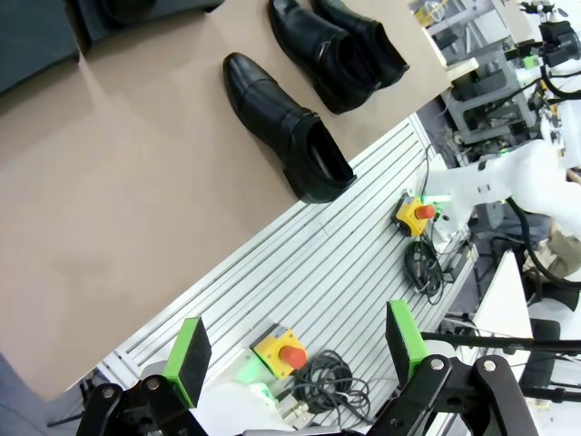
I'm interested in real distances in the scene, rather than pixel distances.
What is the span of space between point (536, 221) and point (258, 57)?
2470 millimetres

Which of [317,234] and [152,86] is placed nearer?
[152,86]

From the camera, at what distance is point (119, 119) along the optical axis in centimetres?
38.6

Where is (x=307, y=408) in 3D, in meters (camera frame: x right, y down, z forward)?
(0.025, 0.372, 0.595)

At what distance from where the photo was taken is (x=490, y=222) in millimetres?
1771

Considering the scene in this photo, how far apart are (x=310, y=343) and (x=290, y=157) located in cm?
41.8

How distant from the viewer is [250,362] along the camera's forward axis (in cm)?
59.5

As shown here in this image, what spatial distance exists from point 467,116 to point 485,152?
1.269 feet

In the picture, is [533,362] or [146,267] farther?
[533,362]

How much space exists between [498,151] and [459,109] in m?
0.567

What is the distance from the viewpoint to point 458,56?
2.655 m

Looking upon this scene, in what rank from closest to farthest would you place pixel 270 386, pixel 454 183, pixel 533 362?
pixel 270 386 < pixel 454 183 < pixel 533 362

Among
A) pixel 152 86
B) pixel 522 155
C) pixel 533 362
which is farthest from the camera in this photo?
pixel 533 362

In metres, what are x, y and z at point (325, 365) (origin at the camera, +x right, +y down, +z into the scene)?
(0.067, 0.308, 0.671)

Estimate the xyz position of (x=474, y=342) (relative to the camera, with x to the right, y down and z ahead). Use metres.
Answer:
(0.359, 0.237, 0.563)

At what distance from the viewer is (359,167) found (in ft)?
2.615

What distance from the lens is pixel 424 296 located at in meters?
0.893

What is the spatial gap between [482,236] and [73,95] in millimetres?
2816

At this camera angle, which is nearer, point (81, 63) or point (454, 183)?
point (81, 63)

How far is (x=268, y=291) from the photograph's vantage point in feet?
2.095

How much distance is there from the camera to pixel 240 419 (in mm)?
452

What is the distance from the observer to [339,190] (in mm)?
472

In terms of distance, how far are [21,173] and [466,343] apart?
80.6 cm
